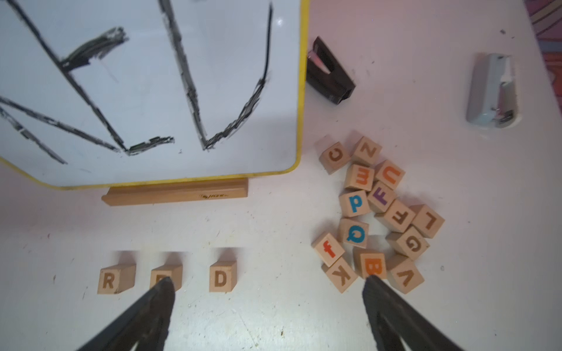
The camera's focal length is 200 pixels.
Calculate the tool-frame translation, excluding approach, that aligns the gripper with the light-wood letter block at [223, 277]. left 6.6 cm and down 13.9 cm
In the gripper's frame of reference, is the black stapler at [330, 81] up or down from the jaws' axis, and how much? up 7.3 cm
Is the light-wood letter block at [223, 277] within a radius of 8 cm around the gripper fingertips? no
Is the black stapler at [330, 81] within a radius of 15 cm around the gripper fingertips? no
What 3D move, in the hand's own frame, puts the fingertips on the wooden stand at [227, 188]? left 6.1 cm, down 3.9 cm and forward 15.7 cm
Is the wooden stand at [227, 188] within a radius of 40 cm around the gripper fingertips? yes
